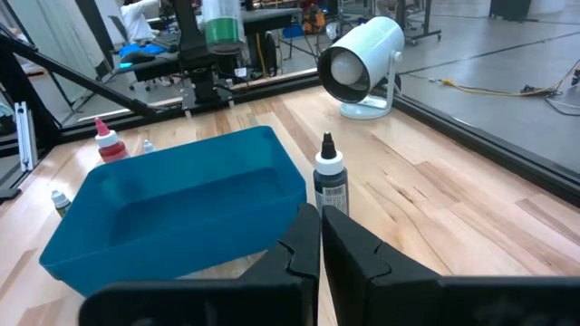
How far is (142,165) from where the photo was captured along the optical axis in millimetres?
415

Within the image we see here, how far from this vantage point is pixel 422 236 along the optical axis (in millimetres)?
311

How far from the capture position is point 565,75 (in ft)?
9.033

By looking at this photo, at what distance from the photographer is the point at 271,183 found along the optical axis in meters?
0.429

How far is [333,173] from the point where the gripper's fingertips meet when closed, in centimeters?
17.9

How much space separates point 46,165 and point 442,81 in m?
3.316

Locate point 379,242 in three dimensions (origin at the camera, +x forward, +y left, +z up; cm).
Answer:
(7.4, -2.2, -2.0)

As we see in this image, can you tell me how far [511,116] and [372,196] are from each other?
2.544 meters

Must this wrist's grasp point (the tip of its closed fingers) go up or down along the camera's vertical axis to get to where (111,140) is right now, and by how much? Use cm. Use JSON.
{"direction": "up", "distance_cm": 5.2}

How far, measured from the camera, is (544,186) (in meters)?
0.345

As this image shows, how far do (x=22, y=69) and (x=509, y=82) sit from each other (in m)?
3.488

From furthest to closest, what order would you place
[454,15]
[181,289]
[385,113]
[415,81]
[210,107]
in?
[454,15]
[415,81]
[210,107]
[385,113]
[181,289]

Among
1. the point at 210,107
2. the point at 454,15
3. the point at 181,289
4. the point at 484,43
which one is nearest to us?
the point at 181,289

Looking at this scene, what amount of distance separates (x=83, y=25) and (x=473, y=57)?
5.117 metres

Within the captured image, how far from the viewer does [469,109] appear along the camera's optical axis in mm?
2491

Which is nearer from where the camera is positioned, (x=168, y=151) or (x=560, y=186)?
(x=560, y=186)

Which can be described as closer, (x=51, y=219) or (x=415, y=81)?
(x=51, y=219)

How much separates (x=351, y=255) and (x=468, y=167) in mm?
403

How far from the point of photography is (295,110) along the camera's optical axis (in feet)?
2.175

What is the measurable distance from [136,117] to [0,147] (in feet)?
0.964

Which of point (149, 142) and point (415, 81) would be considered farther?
point (415, 81)

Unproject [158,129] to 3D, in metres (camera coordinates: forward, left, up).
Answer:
(0.679, 0.306, 0.080)

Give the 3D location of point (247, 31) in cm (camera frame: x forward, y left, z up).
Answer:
(126.0, 18.4, 57.3)

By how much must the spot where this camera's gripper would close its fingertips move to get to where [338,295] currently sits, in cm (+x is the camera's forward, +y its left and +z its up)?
(-2.9, -0.3, -1.8)

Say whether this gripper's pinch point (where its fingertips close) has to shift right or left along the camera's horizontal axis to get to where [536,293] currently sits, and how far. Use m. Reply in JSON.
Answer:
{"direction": "right", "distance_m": 0.019}

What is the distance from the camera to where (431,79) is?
3164mm

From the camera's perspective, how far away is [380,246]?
0.234 feet
